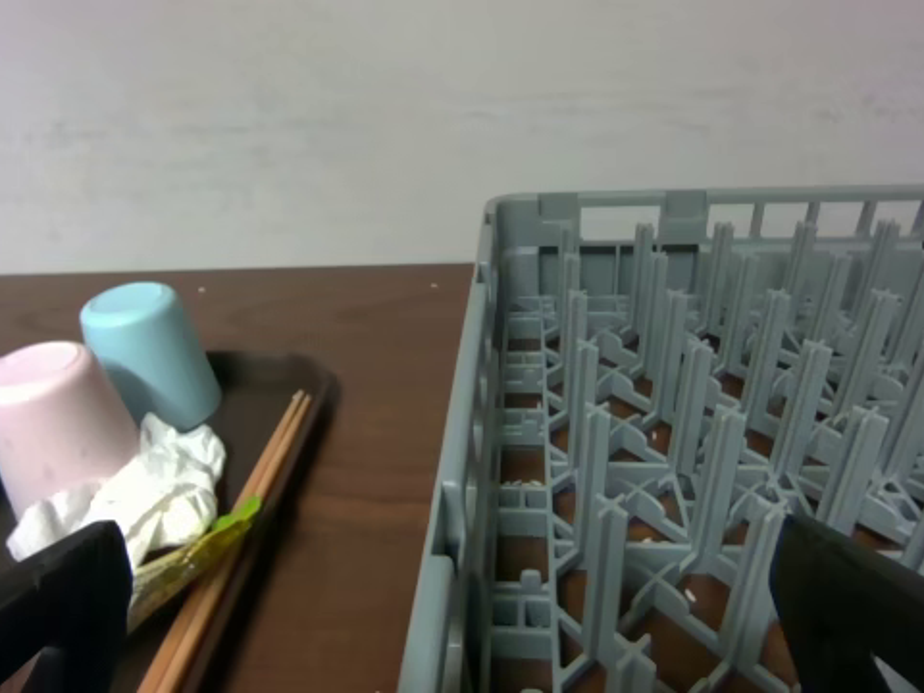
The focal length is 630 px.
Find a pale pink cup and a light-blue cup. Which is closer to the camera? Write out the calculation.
Pale pink cup: at (56, 420), depth ≈ 30.7 cm
Light-blue cup: at (141, 337), depth ≈ 36.9 cm
Depths: 30.7 < 36.9
Answer: pale pink cup
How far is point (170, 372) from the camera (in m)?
0.386
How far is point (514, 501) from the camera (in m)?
0.318
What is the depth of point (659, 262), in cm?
43.3
